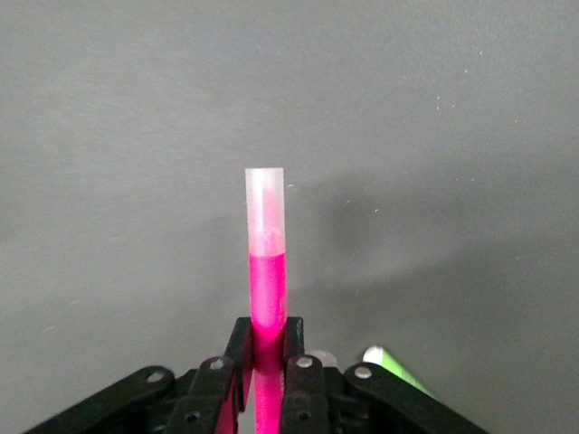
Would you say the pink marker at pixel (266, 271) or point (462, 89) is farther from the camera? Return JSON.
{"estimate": "point (462, 89)"}

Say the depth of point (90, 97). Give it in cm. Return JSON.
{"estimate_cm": 20.8}

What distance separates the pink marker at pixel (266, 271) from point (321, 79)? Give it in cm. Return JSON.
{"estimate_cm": 12.7}

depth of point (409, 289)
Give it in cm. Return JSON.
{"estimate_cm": 23.1}

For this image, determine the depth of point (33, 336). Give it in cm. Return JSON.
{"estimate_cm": 23.6}

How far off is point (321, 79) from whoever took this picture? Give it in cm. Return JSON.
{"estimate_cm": 20.7}

